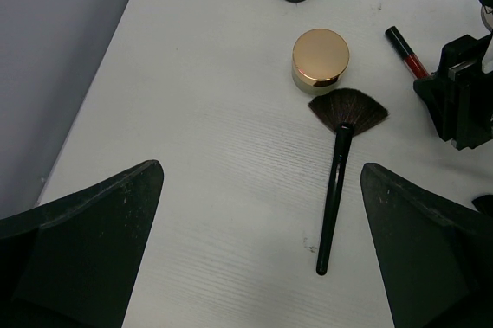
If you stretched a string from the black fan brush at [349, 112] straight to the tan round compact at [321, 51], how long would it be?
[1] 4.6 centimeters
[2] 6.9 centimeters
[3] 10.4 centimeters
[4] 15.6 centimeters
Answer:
2
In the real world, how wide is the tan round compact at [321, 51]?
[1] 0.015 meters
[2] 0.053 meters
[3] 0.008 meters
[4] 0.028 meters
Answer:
2
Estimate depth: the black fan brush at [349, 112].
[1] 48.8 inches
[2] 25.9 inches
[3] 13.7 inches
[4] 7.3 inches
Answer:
3
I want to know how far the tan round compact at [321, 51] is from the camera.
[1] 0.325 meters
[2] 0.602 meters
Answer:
1
